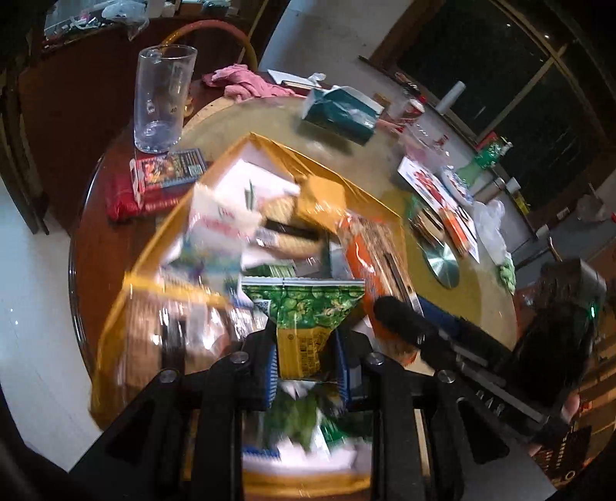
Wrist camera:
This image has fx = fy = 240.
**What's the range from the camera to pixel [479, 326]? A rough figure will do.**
approx. 41 cm

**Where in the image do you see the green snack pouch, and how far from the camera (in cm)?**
[304, 308], 9 cm

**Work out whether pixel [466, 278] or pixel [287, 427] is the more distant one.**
pixel [466, 278]

